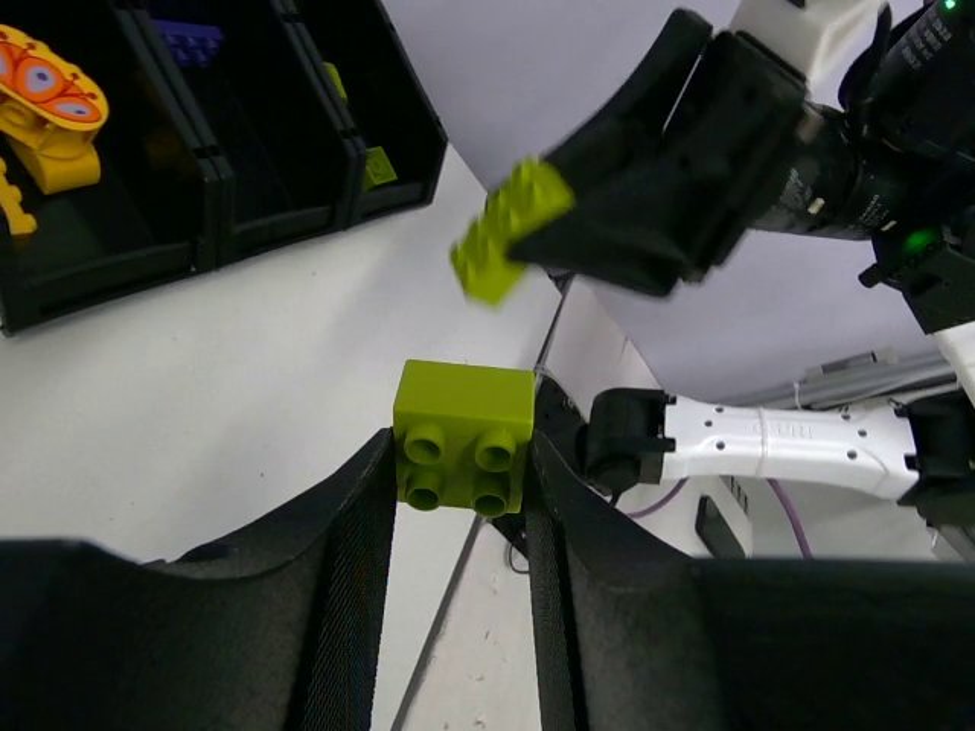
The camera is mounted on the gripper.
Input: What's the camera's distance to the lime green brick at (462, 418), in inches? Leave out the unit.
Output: 5.0
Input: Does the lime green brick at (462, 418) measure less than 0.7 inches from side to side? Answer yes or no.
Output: no
